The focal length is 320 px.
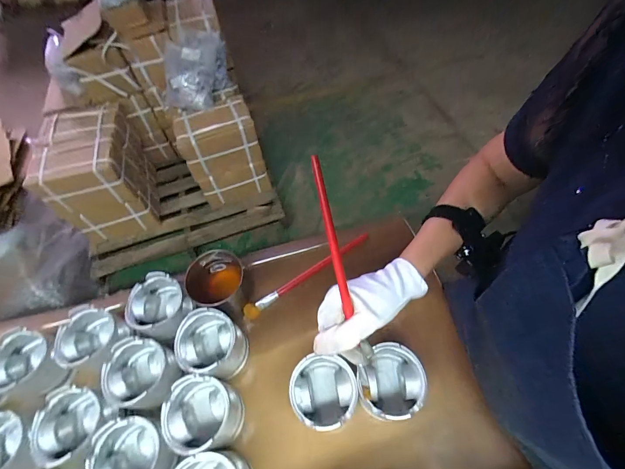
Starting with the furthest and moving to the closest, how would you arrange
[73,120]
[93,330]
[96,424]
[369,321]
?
1. [73,120]
2. [93,330]
3. [96,424]
4. [369,321]

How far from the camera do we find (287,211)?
1709 millimetres

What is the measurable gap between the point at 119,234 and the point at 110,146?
0.424 m

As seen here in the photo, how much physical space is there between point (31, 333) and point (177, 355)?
25.5 centimetres

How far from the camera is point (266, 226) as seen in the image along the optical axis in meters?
1.679

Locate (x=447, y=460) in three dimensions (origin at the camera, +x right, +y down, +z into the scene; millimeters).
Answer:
(190, 320, 454)

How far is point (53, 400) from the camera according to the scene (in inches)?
17.70

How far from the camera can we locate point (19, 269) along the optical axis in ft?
4.594

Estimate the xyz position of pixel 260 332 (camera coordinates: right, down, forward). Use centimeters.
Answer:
(-9.2, 17.3, 56.7)

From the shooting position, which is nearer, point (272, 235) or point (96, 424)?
point (96, 424)

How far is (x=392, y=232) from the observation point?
637 mm

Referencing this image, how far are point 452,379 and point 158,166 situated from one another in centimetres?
180.0

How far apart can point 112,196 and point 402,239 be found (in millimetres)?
1297

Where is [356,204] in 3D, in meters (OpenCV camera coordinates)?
(0.246, -0.170, 1.805)

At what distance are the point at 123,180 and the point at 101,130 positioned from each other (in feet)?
0.782

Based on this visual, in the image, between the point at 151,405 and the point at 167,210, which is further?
the point at 167,210

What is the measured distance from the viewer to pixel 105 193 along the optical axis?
135.6 centimetres

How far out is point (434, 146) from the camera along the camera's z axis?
2049mm

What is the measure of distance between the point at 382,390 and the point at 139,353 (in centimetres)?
38.8

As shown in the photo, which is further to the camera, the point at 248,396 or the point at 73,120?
the point at 73,120

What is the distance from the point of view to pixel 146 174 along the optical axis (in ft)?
5.536

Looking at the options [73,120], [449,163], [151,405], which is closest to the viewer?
[151,405]

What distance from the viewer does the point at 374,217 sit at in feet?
6.031
